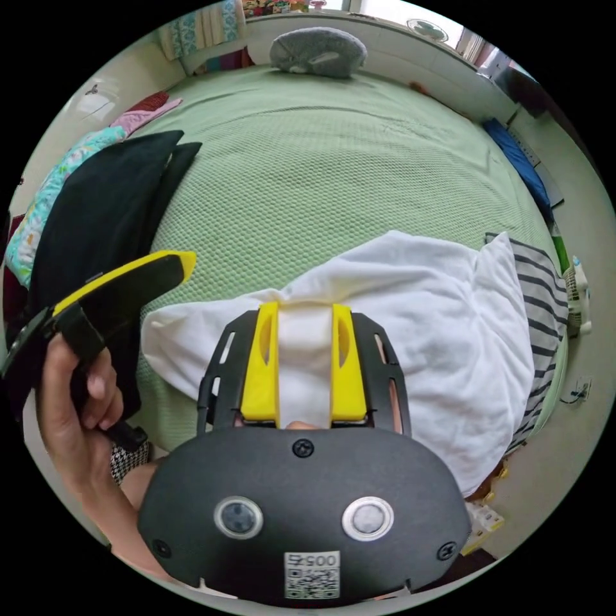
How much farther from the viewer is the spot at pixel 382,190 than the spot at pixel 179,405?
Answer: about 1.6 inches
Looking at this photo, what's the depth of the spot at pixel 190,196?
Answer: about 7.9 inches
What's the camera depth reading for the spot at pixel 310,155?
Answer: about 8.5 inches
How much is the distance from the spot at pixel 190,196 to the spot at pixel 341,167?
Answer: about 9.1 inches
